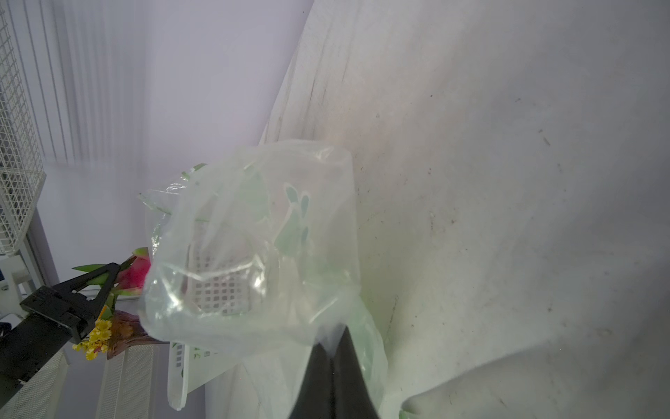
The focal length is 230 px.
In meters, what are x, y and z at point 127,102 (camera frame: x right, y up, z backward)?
(-0.338, 0.159, -0.389)

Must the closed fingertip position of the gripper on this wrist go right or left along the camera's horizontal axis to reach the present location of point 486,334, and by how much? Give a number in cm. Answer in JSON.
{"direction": "right", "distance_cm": 8.9}

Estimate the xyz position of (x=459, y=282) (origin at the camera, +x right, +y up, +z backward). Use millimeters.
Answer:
(81, -46, -149)

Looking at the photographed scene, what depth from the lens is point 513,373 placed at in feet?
0.402

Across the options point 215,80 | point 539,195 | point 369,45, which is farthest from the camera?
point 215,80

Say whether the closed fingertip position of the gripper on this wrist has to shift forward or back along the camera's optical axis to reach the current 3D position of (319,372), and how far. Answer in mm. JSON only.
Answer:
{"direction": "back", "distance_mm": 25}

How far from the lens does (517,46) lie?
13.5 centimetres

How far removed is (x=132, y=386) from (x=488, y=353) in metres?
0.760

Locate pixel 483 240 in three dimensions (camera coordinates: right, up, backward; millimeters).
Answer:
(91, -20, -140)

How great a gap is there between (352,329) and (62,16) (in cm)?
48.6

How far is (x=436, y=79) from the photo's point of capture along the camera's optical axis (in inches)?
6.91

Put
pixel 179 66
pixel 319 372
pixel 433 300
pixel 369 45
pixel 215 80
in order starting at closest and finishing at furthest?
1. pixel 319 372
2. pixel 433 300
3. pixel 369 45
4. pixel 179 66
5. pixel 215 80

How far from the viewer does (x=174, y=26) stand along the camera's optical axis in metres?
0.338

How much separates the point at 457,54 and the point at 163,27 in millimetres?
395

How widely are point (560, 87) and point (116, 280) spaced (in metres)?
0.573

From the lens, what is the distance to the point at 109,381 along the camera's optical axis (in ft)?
2.005

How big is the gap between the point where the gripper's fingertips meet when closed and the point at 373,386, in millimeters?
116

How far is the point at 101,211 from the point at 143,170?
0.155m

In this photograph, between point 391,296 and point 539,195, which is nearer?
point 539,195

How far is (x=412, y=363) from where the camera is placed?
6.62 inches

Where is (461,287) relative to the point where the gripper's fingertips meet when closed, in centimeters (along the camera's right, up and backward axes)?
(8.2, 0.2, -5.2)

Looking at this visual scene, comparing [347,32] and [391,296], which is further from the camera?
[347,32]

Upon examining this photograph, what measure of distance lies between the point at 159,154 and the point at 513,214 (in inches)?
22.32

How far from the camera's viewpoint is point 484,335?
135mm

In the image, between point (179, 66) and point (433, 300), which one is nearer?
point (433, 300)

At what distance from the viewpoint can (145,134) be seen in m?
0.434

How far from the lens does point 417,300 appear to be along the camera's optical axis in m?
0.171
